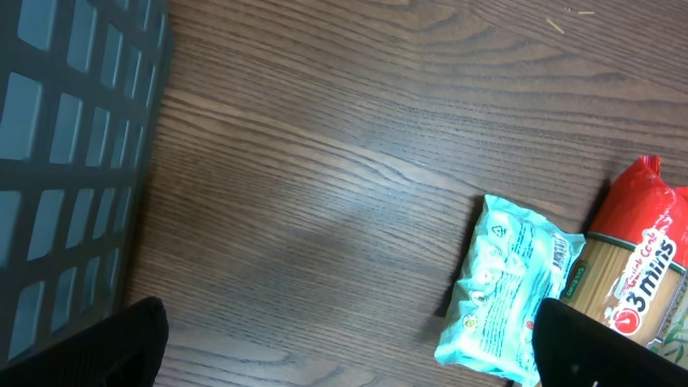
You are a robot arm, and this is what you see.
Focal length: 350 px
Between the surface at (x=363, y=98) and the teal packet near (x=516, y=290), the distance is 179 mm.
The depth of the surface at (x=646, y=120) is 283 mm.
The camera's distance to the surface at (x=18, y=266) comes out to 122 mm.
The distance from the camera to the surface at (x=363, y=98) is 264 mm.
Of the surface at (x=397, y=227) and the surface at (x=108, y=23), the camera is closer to the surface at (x=108, y=23).
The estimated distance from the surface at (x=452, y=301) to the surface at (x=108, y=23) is 262 mm.
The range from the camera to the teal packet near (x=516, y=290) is 248 mm.
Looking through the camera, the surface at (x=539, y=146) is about 276 mm away.
